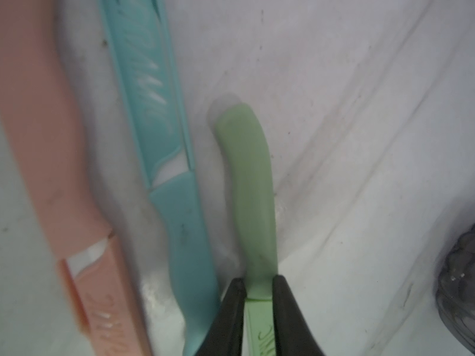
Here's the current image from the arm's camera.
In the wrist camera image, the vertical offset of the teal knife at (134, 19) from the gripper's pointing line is ten centimetres up.
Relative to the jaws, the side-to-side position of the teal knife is four centimetres left.
